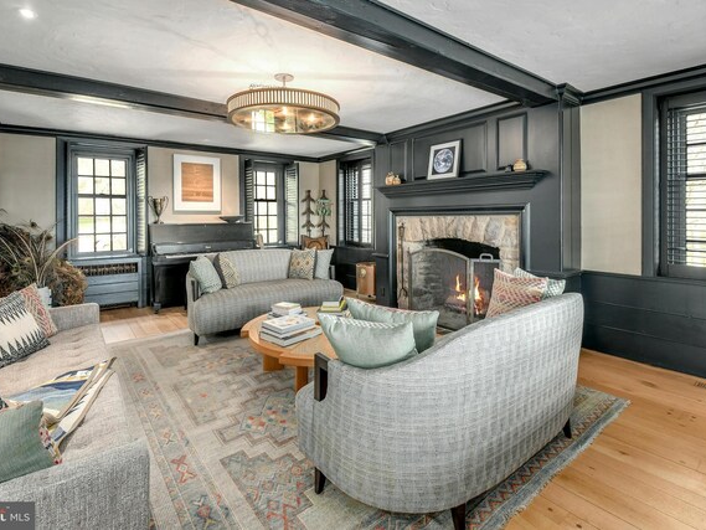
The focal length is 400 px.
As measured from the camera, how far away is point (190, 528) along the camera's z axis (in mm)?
1631

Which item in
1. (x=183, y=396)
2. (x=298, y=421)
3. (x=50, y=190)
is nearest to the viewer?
(x=298, y=421)

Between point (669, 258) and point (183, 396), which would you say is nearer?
point (183, 396)

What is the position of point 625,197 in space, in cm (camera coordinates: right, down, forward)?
(241, -59, 358)

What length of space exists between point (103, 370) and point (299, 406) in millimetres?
1171

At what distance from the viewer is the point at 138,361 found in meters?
3.55

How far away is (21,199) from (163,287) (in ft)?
6.68

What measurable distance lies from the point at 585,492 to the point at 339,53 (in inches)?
117

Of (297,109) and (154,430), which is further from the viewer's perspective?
(297,109)

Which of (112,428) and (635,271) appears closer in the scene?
(112,428)

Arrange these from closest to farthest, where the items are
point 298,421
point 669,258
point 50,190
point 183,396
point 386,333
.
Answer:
point 386,333 → point 298,421 → point 183,396 → point 669,258 → point 50,190

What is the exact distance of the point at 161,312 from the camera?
18.2 ft

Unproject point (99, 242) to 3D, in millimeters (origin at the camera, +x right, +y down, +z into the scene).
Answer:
(-3661, -325, 5727)

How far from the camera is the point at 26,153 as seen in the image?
509 centimetres

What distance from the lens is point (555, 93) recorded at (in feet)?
11.6

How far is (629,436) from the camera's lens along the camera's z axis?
2.38m

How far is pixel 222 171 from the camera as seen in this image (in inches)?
261

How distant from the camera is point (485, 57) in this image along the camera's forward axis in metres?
2.86

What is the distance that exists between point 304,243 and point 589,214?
476 cm

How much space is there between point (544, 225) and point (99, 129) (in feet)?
18.0

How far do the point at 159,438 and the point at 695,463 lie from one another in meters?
2.91

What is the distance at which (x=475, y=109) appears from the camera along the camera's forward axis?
4257 mm

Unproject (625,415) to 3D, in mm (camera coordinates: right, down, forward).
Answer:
(1770, 973, 2629)
